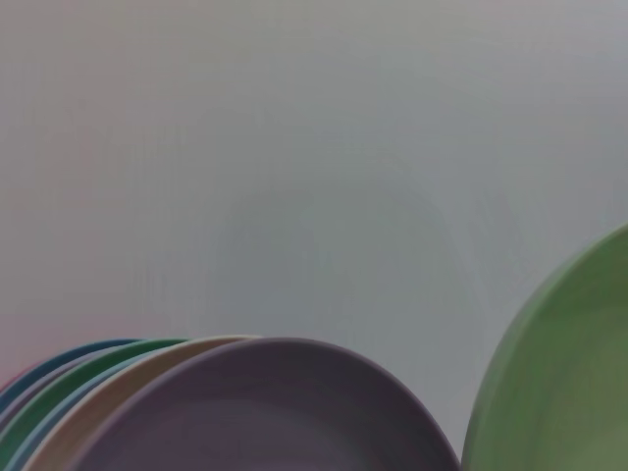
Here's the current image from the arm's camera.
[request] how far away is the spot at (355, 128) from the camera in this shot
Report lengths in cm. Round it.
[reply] about 47 centimetres
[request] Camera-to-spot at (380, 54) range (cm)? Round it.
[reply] about 48 centimetres
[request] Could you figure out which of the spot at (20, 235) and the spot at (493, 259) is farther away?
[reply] the spot at (493, 259)
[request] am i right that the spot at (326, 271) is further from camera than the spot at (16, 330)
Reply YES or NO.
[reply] YES
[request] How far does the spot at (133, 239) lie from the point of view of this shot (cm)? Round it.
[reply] about 40 centimetres
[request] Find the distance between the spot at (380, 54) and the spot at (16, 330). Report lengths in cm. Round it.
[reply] about 33 centimetres
